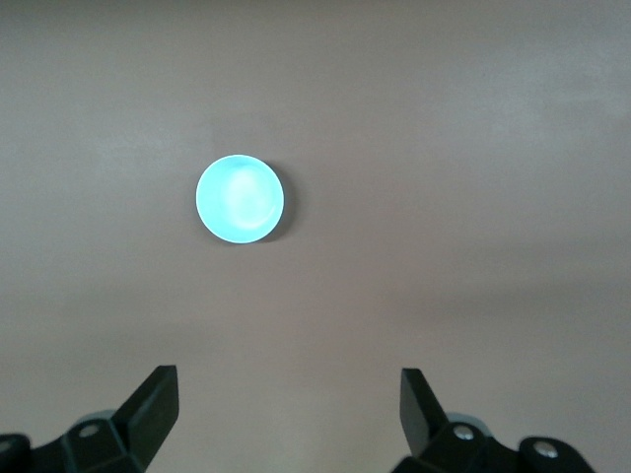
is the surface at column 73, row 269 closer than 300mm to the camera
(Y/N) N
Which of the surface at column 17, row 416 and the surface at column 584, row 258 is the camera farther from? the surface at column 17, row 416
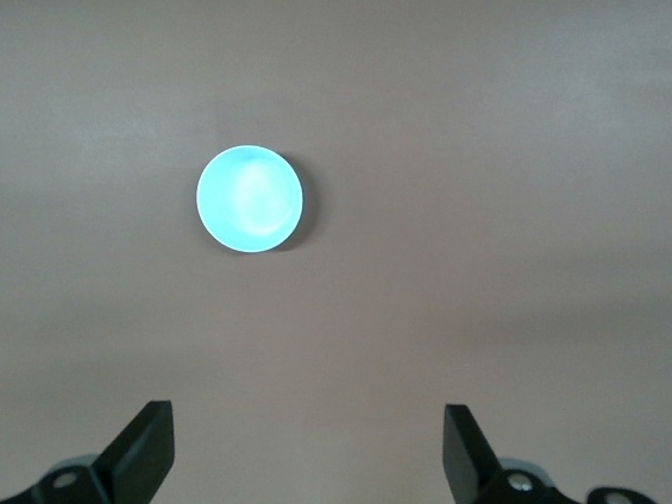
is the surface at column 86, row 219 closer than 260mm to the camera
(Y/N) N
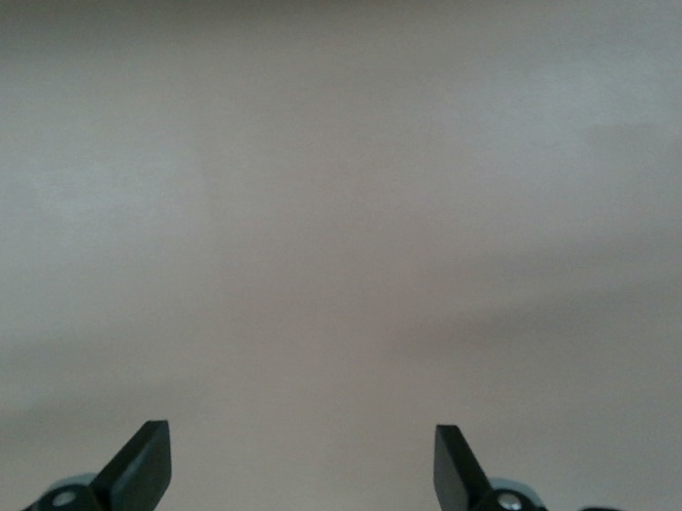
is the surface at column 155, row 241 closer than 1000mm to the camera
(Y/N) Y
